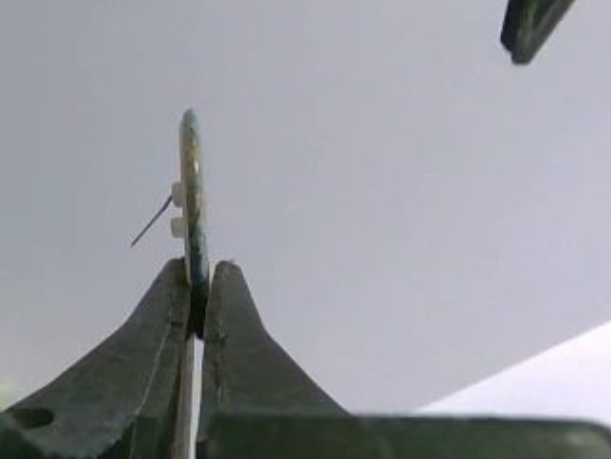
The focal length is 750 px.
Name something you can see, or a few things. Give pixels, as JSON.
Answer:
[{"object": "brooch", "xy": [197, 191]}]

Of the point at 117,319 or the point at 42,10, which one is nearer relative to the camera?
the point at 42,10

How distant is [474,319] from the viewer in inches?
31.54

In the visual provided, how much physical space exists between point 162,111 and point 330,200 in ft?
0.578

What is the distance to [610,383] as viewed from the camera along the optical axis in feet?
2.620

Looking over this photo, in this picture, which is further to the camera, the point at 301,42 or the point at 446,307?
the point at 446,307

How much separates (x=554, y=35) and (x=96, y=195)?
40.5 centimetres

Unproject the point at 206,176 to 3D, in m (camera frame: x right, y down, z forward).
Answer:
(-0.086, -0.046, 0.641)

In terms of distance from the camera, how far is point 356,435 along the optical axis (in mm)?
34

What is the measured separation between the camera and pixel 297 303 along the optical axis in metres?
0.741

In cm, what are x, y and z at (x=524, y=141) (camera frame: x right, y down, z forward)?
(19.3, -7.9, 68.4)

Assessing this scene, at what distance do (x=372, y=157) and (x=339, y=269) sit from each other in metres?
0.122

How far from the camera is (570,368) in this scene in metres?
0.814

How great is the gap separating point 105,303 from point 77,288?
3.2 cm

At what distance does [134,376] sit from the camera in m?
0.087

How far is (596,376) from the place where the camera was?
0.804 m

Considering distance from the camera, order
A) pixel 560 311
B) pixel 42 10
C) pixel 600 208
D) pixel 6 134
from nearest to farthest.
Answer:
pixel 42 10 < pixel 6 134 < pixel 600 208 < pixel 560 311

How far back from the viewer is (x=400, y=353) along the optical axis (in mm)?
807
